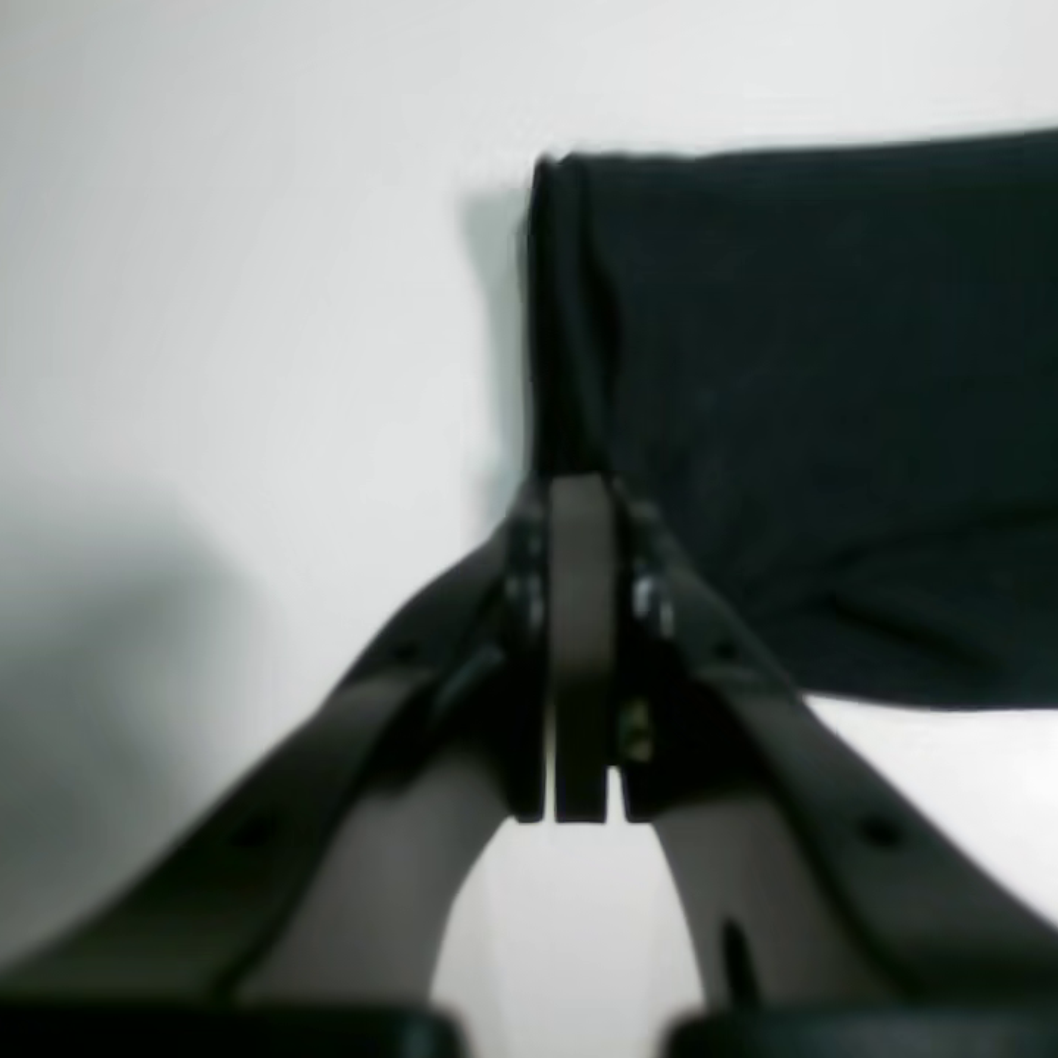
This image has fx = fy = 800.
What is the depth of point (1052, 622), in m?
0.23
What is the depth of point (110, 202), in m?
0.26
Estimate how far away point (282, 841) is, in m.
0.06
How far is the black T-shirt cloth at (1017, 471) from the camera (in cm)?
24.4
